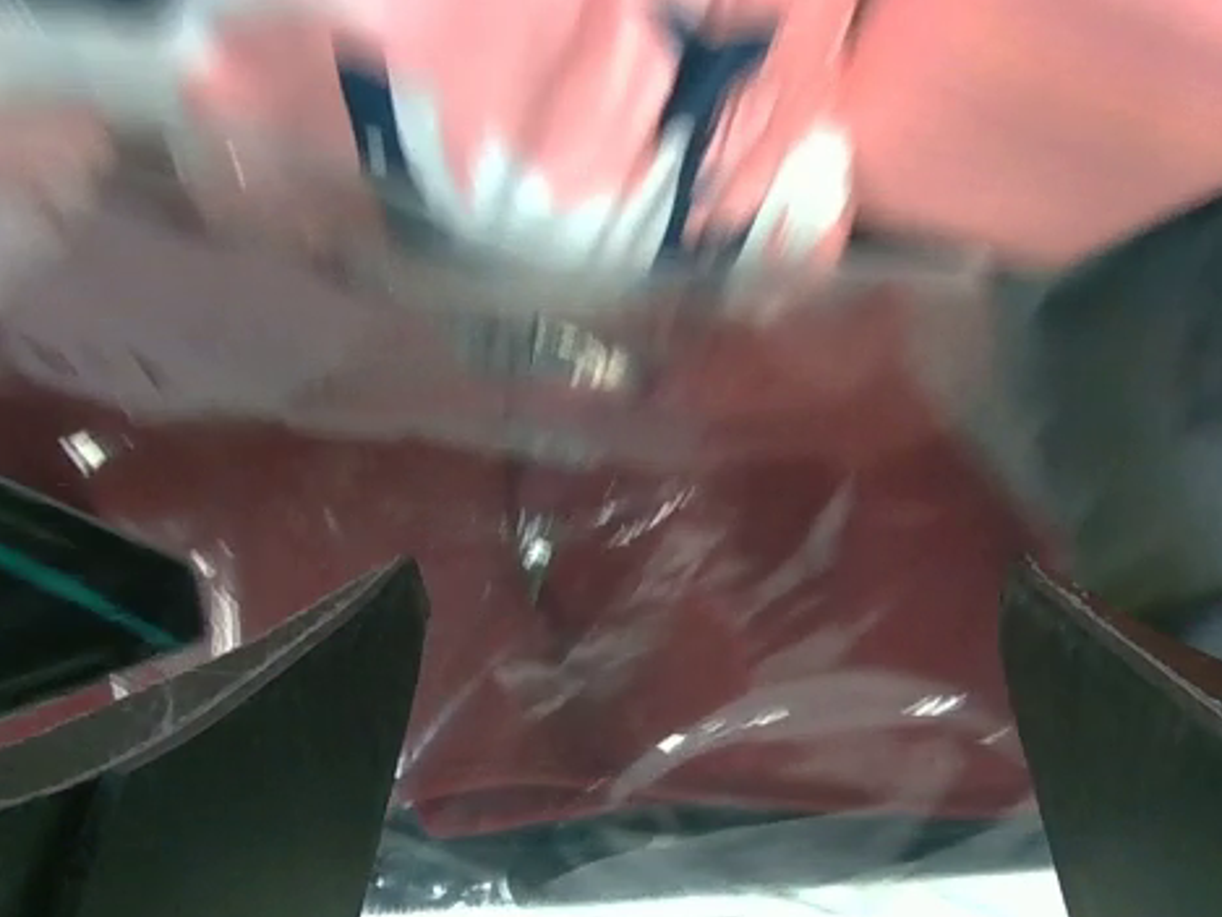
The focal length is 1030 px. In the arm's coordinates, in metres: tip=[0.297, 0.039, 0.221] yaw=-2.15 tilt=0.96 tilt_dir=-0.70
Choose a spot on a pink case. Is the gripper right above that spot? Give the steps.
Pink case: at (1129, 14)
Spot straight below the gripper: (634, 565)
Offset right in the picture ≈ 0.096 m
Offset up in the picture ≈ 0.115 m
Picture right, in the arm's axes = (cos(yaw), sin(yaw)) = (cos(-2.15), sin(-2.15)) = (-0.547, -0.837)
Picture up, in the arm's axes = (-sin(yaw), cos(yaw)) = (0.837, -0.547)
Move = offset right × picture right + offset up × picture up = 0.096 × (-0.547, -0.837) + 0.115 × (0.837, -0.547) = (0.044, -0.143) m
Target = tip + move = (0.297, 0.039) + (0.044, -0.143) = (0.341, -0.104) m
Distance to move = √(0.044² + (-0.143)²) = 0.150 m
Lined up (within 0.02 m)? 0.150 ≥ 0.02, so no
